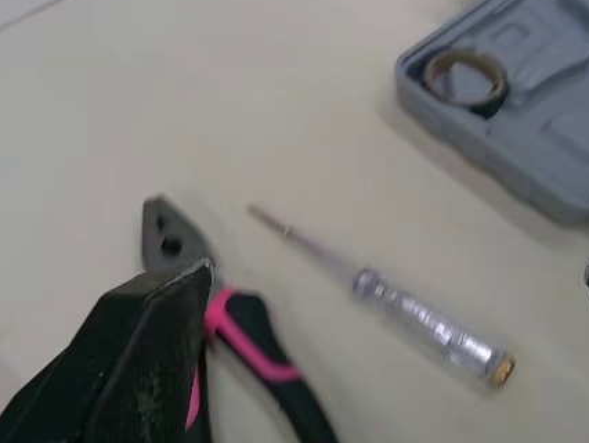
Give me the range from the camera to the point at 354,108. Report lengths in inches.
approx. 10.7 in
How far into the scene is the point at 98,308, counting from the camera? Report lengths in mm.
approx. 76 mm
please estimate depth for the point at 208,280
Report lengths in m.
approx. 0.104 m
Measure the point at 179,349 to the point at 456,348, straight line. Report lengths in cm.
approx. 13.8 cm
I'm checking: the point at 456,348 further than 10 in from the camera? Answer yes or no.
no
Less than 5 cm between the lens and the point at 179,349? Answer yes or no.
no
